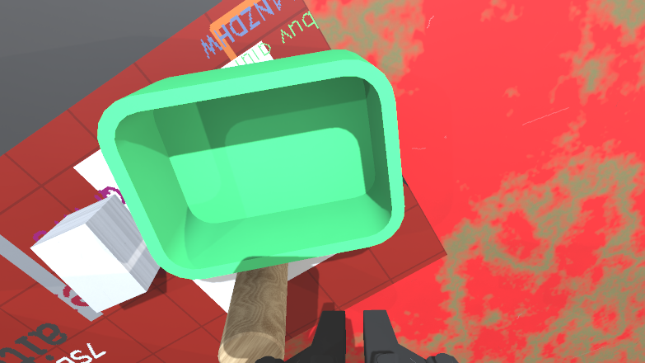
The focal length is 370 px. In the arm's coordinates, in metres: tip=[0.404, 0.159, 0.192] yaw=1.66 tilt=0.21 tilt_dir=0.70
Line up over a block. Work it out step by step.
Block: pixel (100, 254)
Going straight down, the gripper lands at: (328, 180)
Offset right in the image ≈ -0.127 m
Offset up in the image ≈ -0.021 m
Image right, in the arm's axes = (cos(yaw), sin(yaw)) = (cos(1.66), sin(1.66)) = (-0.089, 0.996)
Image up, in the arm's axes = (-sin(yaw), cos(yaw)) = (-0.996, -0.089)
Move = offset right · image right + offset up · image up = -0.127 · (-0.089, 0.996) + (-0.021) · (-0.996, -0.089) = (0.032, -0.125) m
New position = tip + move = (0.404, 0.159) + (0.032, -0.125) = (0.436, 0.034) m
Length of the move = √(0.032² + (-0.125)²) = 0.129 m
Lined up to begin with (within 0.02 m)? 0.129 ≥ 0.02, so no
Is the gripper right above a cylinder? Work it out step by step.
Cylinder: pixel (254, 319)
Going straight down, the gripper lands at: (328, 180)
Offset right in the image ≈ -0.042 m
Offset up in the image ≈ -0.036 m
Image right, in the arm's axes = (cos(yaw), sin(yaw)) = (cos(1.66), sin(1.66)) = (-0.089, 0.996)
Image up, in the arm's axes = (-sin(yaw), cos(yaw)) = (-0.996, -0.089)
Move = offset right · image right + offset up · image up = -0.042 · (-0.089, 0.996) + (-0.036) · (-0.996, -0.089) = (0.040, -0.039) m
New position = tip + move = (0.404, 0.159) + (0.040, -0.039) = (0.444, 0.120) m
Length of the move = √(0.040² + (-0.039)²) = 0.056 m
Lined up (within 0.02 m)? 0.056 ≥ 0.02, so no
